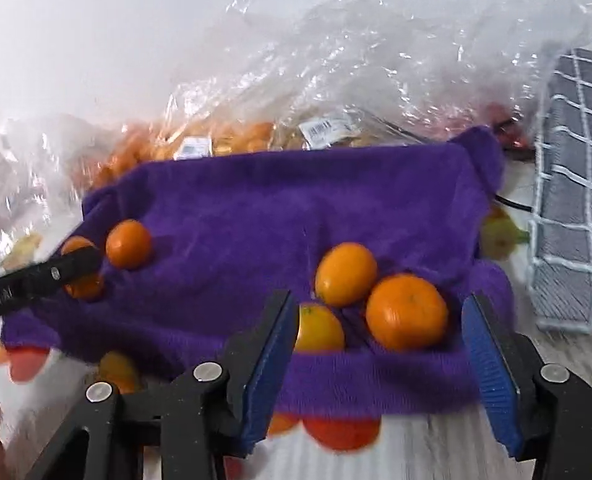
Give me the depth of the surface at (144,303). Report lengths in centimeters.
Roughly 26.1 cm.
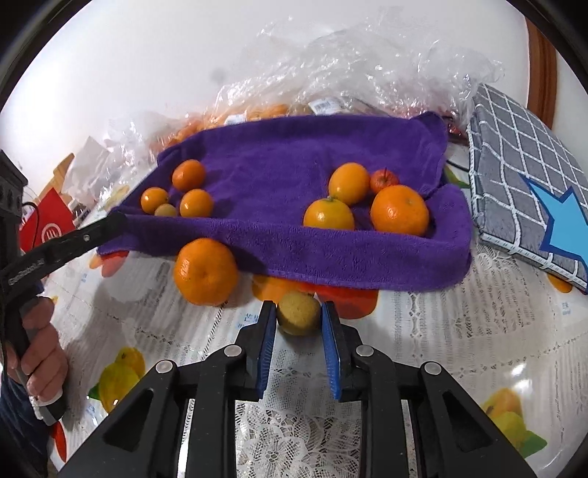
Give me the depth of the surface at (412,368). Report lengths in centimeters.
Roughly 6.8 cm.
